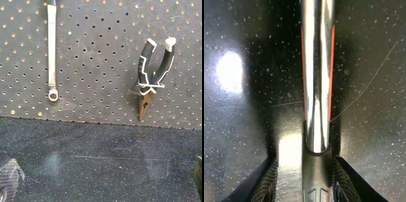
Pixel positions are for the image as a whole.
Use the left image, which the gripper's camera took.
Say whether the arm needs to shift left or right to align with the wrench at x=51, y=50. Left.
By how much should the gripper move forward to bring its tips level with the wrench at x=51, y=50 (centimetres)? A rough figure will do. ~23 cm.
